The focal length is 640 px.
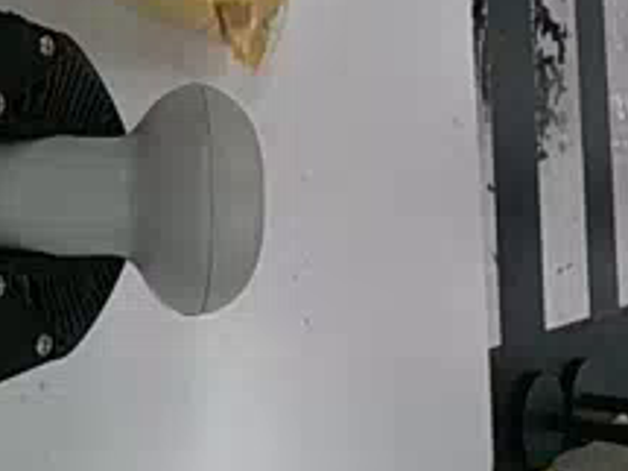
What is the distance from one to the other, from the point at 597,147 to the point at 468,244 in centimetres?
246.0

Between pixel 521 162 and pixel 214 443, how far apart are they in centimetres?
204.2

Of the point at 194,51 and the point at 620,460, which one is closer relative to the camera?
the point at 194,51

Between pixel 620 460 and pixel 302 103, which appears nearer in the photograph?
pixel 302 103

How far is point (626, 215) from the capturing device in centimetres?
293.3

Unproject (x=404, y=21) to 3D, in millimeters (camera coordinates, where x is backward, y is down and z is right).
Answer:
(-477, -164, 70)

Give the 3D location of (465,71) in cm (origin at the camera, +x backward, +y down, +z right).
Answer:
(-53.6, -14.1, 13.1)

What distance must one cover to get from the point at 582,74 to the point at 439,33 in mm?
2389

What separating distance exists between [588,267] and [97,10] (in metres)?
2.62

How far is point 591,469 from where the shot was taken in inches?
87.62

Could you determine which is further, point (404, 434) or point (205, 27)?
point (404, 434)

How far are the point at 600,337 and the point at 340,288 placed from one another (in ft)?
8.41

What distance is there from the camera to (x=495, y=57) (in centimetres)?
208.6

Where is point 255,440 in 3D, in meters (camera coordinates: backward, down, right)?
(-0.377, 0.118, -0.034)

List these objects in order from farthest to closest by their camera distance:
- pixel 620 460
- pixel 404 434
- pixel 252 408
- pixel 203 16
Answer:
pixel 620 460, pixel 404 434, pixel 252 408, pixel 203 16

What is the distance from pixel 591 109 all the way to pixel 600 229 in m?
0.52

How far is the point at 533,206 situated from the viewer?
7.412ft

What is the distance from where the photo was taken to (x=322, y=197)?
415mm

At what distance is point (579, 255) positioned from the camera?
2.54 m

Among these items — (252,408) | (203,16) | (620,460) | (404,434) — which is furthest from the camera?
(620,460)

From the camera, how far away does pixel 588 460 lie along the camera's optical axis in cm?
229.6

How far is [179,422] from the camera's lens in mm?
341

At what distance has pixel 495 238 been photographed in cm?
206.4
